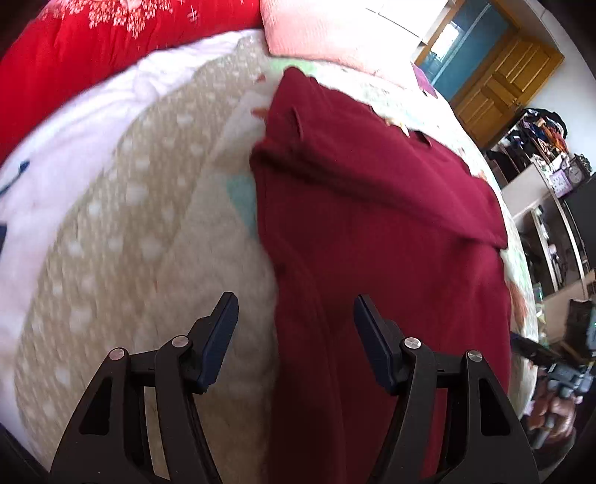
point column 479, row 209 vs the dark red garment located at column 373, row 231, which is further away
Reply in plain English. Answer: Of the two, point column 479, row 209 and the dark red garment located at column 373, row 231, the farther is point column 479, row 209.
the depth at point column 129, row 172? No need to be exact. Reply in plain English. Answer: The distance from the camera to point column 129, row 172 comes out to 13 cm.
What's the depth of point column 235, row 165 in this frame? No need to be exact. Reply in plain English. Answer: Relative to the camera, point column 235, row 165 sits at a depth of 18 cm.
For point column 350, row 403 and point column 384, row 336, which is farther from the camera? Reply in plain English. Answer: Out of point column 350, row 403 and point column 384, row 336, the one further from the camera is point column 350, row 403.
